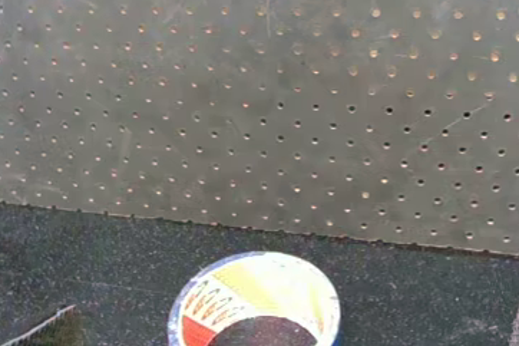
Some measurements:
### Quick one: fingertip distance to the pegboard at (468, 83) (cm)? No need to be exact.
25 centimeters

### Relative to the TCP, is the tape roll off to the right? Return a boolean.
false

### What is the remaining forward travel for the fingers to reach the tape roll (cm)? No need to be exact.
15 centimeters

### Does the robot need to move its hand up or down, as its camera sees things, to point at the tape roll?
down

